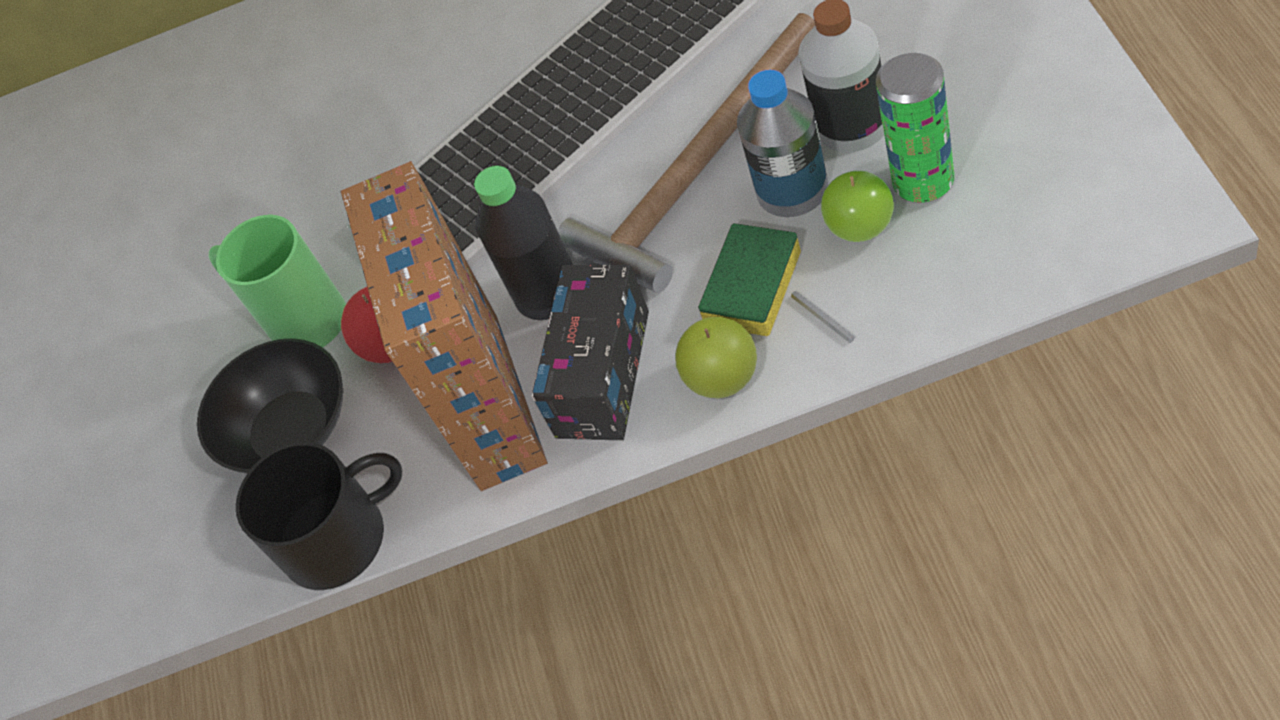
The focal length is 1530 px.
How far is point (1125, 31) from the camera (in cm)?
235.0
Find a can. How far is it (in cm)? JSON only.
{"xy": [916, 126], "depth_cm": 121.9}
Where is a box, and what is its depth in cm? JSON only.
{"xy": [591, 352], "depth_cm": 121.4}
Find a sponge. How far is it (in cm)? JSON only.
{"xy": [751, 277], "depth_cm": 127.0}
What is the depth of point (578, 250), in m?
1.344
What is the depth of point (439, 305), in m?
1.088
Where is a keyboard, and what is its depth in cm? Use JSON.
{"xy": [575, 101], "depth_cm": 144.2}
